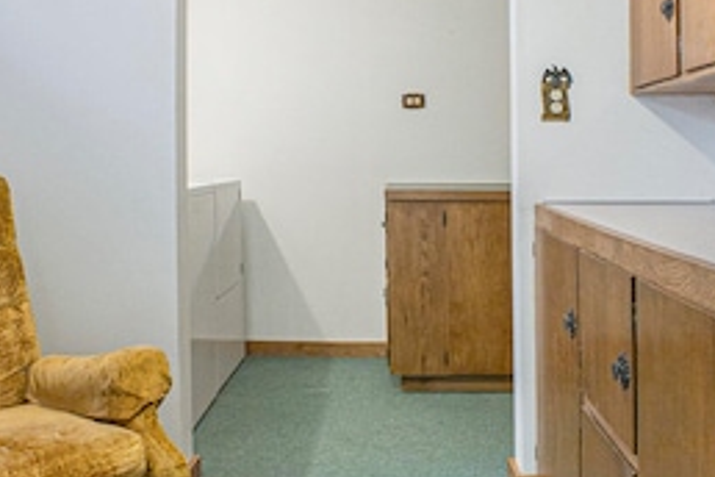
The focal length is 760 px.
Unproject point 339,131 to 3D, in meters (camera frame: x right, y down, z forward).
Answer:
(-0.10, -0.61, 4.22)

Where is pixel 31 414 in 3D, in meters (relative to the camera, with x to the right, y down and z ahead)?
(-0.81, 0.43, 1.93)

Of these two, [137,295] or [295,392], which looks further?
[295,392]

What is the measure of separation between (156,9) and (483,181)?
2321mm

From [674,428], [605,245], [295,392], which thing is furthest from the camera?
[295,392]

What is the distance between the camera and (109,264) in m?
2.49

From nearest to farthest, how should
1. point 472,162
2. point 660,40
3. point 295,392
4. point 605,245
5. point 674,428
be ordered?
point 674,428, point 605,245, point 660,40, point 295,392, point 472,162

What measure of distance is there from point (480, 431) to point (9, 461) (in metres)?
1.92

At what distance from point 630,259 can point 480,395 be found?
217cm

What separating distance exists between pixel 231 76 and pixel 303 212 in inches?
34.1

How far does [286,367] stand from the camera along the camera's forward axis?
4039 mm

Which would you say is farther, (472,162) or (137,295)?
(472,162)

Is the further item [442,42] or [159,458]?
[442,42]

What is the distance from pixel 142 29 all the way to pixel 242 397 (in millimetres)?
1783

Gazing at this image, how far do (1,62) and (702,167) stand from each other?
91.3 inches

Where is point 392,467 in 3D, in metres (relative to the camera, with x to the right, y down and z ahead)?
(0.12, 0.78, 2.73)

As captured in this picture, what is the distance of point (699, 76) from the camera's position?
6.46 feet

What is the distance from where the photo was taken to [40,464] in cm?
164

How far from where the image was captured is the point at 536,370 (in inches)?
98.3

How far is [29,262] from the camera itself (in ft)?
8.15

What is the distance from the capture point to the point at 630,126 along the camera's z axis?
245 cm

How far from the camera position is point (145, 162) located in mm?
2456

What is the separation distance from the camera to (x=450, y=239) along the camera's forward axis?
348cm
